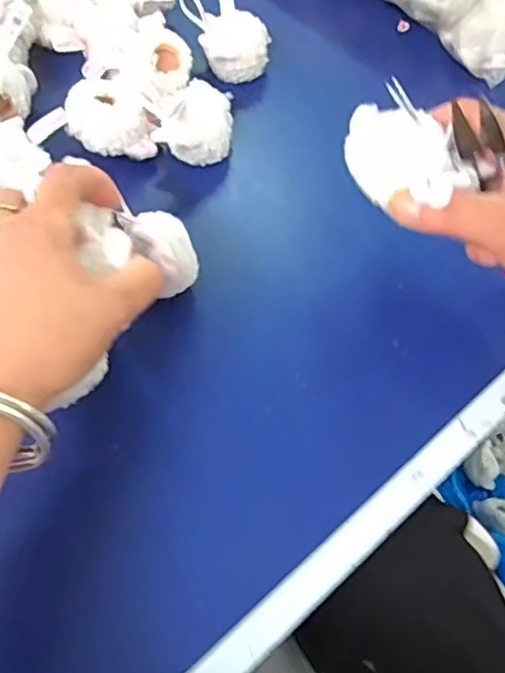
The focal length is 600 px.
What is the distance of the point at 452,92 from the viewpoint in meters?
0.505

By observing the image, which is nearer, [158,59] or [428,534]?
[428,534]

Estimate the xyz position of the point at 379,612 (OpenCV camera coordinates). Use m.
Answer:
(0.083, 0.181, 0.391)

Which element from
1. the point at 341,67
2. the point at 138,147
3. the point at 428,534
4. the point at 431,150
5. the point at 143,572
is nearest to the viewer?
the point at 431,150

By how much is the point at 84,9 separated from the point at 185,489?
35.6 centimetres

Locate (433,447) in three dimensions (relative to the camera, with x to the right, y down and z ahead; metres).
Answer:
(0.110, 0.067, 0.361)

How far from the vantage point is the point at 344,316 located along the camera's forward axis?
413 mm

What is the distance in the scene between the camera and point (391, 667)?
391 mm

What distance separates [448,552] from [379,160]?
258 millimetres

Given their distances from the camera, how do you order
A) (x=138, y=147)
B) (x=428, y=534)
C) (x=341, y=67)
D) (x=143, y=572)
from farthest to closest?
1. (x=341, y=67)
2. (x=138, y=147)
3. (x=428, y=534)
4. (x=143, y=572)

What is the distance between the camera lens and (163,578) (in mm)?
357

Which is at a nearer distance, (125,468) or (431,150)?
(431,150)

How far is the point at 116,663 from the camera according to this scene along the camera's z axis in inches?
12.99

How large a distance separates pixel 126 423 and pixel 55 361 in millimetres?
111

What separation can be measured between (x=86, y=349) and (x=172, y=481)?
0.427 feet

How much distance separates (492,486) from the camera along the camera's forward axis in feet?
2.833

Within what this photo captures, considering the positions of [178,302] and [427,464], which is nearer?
[427,464]

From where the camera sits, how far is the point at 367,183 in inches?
12.18

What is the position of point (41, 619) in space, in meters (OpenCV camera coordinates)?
(-0.112, 0.150, 0.318)

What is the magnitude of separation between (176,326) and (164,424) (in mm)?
63

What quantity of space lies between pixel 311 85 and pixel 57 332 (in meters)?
0.344

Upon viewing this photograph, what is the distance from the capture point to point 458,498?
2.794 feet

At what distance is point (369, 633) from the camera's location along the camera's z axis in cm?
39.6
